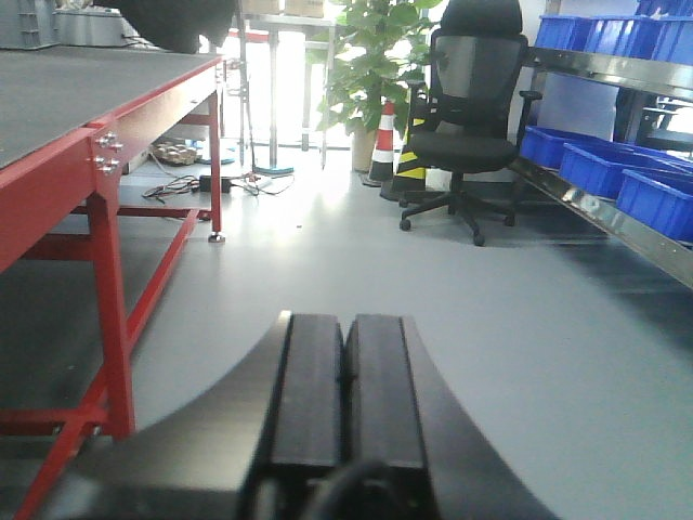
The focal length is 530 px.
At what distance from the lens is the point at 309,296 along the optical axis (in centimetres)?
199.6

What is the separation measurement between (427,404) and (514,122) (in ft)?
10.369

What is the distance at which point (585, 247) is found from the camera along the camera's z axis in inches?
102.51

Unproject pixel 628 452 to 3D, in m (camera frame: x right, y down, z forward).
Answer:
(0.742, 0.552, 1.358)

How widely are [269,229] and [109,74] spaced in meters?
1.165

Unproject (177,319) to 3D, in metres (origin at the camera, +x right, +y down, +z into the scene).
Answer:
(-0.532, 0.289, 1.815)

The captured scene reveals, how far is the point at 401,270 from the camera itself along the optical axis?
2251 mm

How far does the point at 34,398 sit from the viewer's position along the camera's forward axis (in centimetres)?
140.4

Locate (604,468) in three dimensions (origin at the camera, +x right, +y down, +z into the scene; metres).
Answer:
(0.655, 0.570, 1.305)

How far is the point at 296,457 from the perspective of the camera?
0.080m

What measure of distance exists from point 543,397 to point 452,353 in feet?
0.951

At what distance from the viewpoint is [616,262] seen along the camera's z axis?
2.456m

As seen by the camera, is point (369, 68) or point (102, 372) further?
point (369, 68)

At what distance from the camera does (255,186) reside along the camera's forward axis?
311.9cm

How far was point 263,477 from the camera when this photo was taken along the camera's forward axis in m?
0.076

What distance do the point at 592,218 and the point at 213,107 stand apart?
1.596 m

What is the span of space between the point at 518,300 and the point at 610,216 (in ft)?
1.541

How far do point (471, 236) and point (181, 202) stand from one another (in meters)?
1.525

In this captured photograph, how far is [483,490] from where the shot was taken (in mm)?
70

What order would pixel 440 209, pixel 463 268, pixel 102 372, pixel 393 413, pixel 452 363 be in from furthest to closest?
pixel 440 209 > pixel 463 268 > pixel 452 363 > pixel 102 372 > pixel 393 413

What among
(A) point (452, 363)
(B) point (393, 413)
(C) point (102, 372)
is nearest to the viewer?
(B) point (393, 413)

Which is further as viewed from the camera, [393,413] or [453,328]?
[453,328]

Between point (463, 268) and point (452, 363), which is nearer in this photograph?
point (452, 363)
